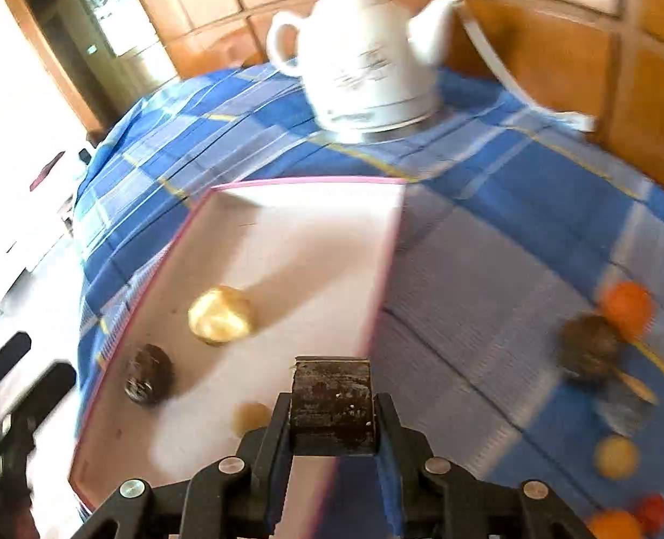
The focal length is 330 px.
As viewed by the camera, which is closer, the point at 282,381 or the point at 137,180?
the point at 282,381

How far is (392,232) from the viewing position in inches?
8.30

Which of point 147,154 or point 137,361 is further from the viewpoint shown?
point 147,154

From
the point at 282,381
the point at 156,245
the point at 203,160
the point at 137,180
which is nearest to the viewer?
the point at 282,381

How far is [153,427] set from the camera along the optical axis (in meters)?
0.196

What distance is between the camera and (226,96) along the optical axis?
0.610 m

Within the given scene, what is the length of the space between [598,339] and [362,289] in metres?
0.157

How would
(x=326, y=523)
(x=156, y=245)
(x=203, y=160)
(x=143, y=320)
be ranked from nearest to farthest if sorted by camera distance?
(x=326, y=523), (x=143, y=320), (x=156, y=245), (x=203, y=160)

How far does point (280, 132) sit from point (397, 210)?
251 millimetres

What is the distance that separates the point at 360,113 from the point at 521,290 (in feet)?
0.765

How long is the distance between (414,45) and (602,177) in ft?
0.739

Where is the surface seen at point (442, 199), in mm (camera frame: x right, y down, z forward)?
(90, -59, 260)

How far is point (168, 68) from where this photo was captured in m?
3.201

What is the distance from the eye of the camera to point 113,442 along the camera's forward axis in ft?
0.636

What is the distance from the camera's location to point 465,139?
1.025 ft

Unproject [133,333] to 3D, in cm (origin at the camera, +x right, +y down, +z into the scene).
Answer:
(-16.2, 4.7, 23.1)

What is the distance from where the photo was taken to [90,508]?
14.0 cm

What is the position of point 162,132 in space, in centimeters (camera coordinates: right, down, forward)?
(-36.0, -30.7, 60.7)

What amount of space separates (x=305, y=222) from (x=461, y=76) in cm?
33.6

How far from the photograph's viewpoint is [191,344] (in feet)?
0.759

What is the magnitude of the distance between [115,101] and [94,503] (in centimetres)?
440.5

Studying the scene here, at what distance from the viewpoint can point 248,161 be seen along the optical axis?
37.4cm
